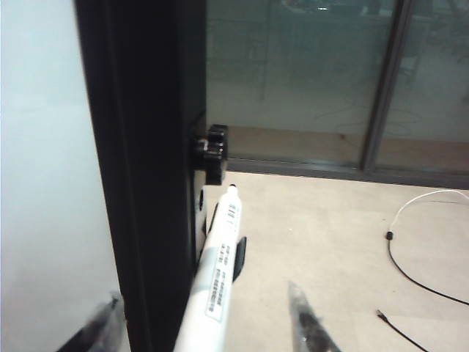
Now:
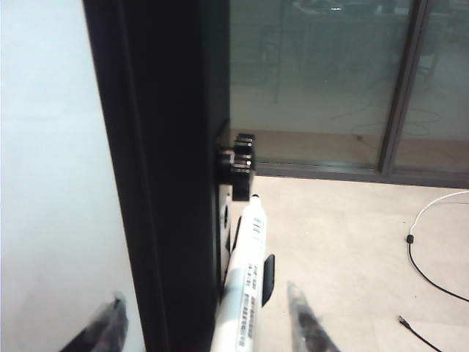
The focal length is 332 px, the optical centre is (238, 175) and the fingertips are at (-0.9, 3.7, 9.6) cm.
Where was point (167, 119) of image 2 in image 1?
[149, 109]
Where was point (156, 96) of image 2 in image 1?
[139, 88]
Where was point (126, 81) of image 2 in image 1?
[112, 74]
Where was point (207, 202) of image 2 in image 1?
[183, 185]
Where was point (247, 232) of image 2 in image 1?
[222, 216]
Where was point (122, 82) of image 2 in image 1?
[109, 75]
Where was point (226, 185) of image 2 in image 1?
[201, 171]
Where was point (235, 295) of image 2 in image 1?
[208, 270]
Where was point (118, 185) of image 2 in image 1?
[103, 179]
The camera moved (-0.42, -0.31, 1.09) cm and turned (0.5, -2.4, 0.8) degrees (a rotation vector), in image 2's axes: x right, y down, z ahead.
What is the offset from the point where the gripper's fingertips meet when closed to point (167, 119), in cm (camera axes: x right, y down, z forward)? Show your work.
Same point in image 1: (149, 109)
Lens distortion: small
With the camera's turn undone = (149, 109) rotated by (-0.5, 2.4, -0.8) degrees = (163, 114)
Parallax in y = 114 − 119 = -5 px, too small to triangulate
Depth ≈ 8.3 cm
Right of the camera = (x − centre x) × depth / focal length = (167 − 238) × 8.3 / 332 = -1.8 cm
Down from the camera = (y − centre y) × depth / focal length = (119 − 175) × 8.3 / 332 = -1.4 cm
Offset = (right, down, depth) − fingertips = (-1.8, -1.4, 8.3) − (-0.9, 3.7, 9.6) = (-0.9, -5.1, -1.3) cm
Between the fingers? no
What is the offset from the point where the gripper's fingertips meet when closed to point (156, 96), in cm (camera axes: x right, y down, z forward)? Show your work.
Same point in image 1: (139, 88)
Lens distortion: small
With the camera's turn undone = (139, 88) rotated by (-0.5, 2.4, -0.8) degrees = (153, 93)
Parallax in x = 153 − 156 = -3 px, too small to triangulate
Depth ≈ 8.0 cm
Right of the camera = (x − centre x) × depth / focal length = (156 − 238) × 8.0 / 332 = -2.0 cm
Down from the camera = (y − centre y) × depth / focal length = (96 − 175) × 8.0 / 332 = -1.9 cm
Offset = (right, down, depth) − fingertips = (-2.0, -1.9, 8.0) − (-0.9, 3.7, 9.6) = (-1.1, -5.6, -1.6) cm
Between the fingers? no
